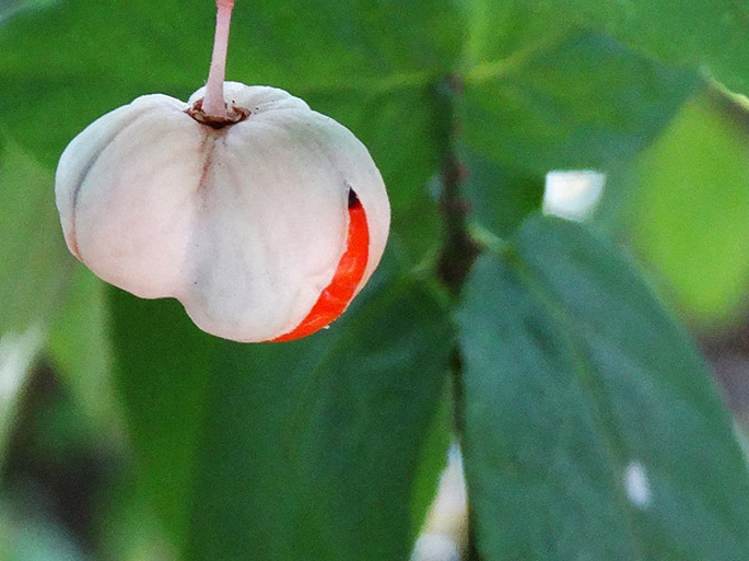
camera to the white fruit capsule at x=227, y=210 distance pls
[centimeters] Leave out the unit.
6.7

Do you know how wide the white fruit capsule at x=227, y=210 is? [centimeters] Leave out the unit.
1.2

Calculate the distance from the white fruit capsule at x=227, y=210 to the green leaf at x=282, y=38. [centimeters] Leave out the unit.
1.6

